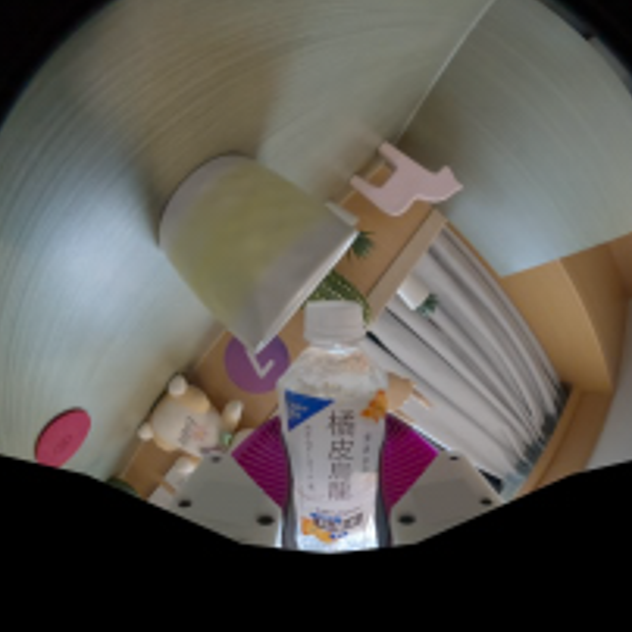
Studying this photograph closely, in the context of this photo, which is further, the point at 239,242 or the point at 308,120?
the point at 308,120

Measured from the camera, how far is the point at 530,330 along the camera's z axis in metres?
0.95

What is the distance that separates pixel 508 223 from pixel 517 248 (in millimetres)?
65

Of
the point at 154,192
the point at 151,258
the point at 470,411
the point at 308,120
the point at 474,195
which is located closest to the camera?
the point at 154,192

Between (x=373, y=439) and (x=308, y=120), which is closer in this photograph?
(x=373, y=439)

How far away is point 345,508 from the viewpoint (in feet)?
0.37

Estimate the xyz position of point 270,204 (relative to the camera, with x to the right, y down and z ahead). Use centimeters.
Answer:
(-2.1, -5.0, 11.5)

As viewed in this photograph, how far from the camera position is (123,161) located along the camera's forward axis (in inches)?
2.80

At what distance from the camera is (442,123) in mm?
351

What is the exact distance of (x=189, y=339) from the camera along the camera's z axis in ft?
1.05

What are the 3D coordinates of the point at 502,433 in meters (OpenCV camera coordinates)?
(0.796, 0.522, 0.896)

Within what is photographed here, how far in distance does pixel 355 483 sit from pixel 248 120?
0.632ft

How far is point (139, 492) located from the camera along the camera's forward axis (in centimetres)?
41.2

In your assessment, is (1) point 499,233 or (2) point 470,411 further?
(2) point 470,411

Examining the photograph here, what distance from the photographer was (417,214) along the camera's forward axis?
21.49 inches

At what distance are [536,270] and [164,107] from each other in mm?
1062

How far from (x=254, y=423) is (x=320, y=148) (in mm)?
441

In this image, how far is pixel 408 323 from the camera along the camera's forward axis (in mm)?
808

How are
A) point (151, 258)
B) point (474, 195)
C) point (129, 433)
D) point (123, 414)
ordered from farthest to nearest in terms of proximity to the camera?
point (474, 195) > point (129, 433) > point (123, 414) > point (151, 258)

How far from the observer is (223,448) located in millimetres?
377

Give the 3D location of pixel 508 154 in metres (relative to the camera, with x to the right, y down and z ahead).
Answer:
(0.314, -0.264, 0.303)

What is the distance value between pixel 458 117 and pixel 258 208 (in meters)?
0.43

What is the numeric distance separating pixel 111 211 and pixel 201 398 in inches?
13.84
